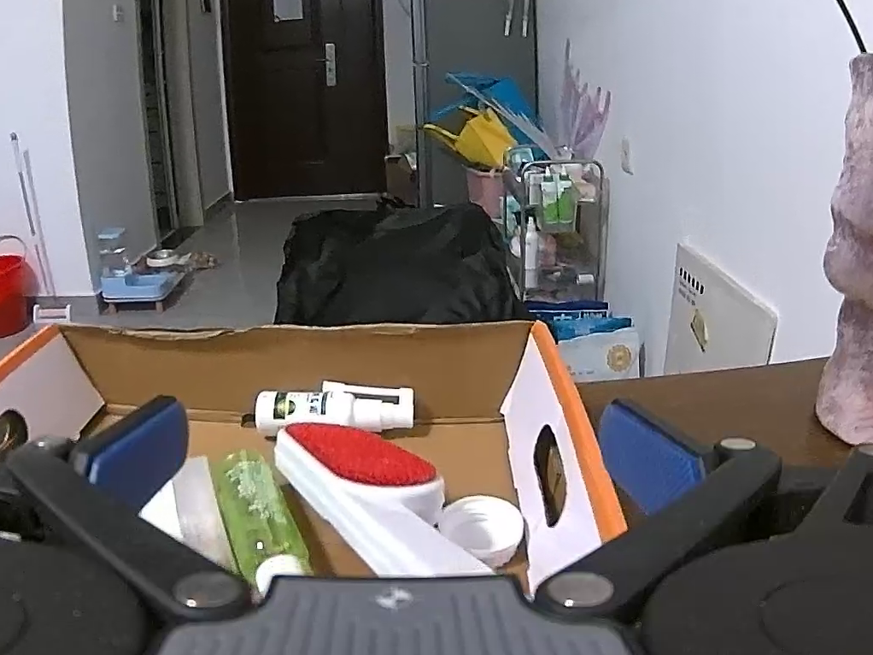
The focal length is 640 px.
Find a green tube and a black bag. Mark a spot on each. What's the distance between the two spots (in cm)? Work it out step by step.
Green tube: at (259, 509), depth: about 27.7 cm
Black bag: at (395, 265), depth: about 141.8 cm
Offset across the image: about 11.0 cm
Depth offset = 141.8 - 27.7 = 114.1 cm
Straight-line distance = sqrt(offset across the image^2 + depth offset^2) = sqrt(11.0^2 + 114.1^2) = 114.6 cm
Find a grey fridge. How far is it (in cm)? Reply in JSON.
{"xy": [464, 38], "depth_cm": 273.6}
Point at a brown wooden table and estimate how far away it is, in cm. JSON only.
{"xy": [720, 398], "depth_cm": 40.4}
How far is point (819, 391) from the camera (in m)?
0.37
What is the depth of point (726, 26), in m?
1.01
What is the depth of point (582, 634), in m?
0.05
